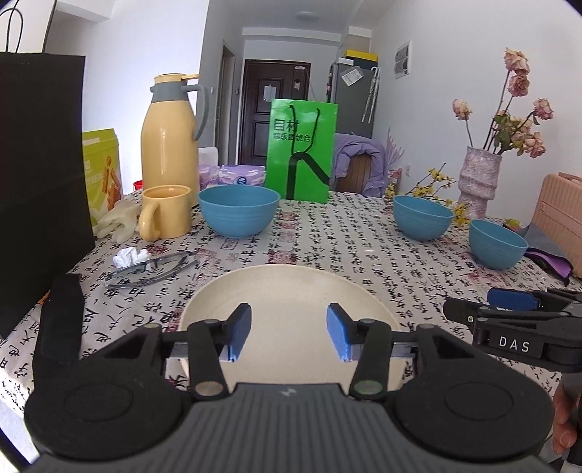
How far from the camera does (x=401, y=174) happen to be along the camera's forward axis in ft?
7.051

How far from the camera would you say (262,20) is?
322.4 centimetres

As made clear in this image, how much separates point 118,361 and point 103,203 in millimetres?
529

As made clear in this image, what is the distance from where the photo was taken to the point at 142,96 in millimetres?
2351

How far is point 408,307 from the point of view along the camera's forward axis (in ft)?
1.070

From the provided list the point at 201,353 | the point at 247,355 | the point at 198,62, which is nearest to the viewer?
the point at 201,353

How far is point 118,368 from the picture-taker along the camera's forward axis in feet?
0.189

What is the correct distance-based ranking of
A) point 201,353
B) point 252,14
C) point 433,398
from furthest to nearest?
1. point 252,14
2. point 201,353
3. point 433,398

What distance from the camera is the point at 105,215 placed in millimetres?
440

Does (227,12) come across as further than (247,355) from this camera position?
Yes

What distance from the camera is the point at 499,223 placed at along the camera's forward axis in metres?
0.801

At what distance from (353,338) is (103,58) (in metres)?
3.735

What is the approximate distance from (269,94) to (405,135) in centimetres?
320.7

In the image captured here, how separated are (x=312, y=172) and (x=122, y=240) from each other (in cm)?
48.6

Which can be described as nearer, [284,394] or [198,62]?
[284,394]

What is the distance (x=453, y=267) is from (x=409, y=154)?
1.866 metres

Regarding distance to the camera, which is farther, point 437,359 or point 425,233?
point 425,233

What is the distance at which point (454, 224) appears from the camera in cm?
69.1

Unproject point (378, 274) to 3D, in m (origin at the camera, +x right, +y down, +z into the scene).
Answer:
(0.136, 0.049, 0.401)

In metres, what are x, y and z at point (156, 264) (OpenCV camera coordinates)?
(-0.181, 0.030, 0.338)

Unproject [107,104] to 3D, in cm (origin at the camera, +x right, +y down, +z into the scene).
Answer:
(-213.2, -161.8, 234.7)

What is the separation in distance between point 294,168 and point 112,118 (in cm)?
298.2

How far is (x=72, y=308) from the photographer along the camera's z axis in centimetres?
23.9
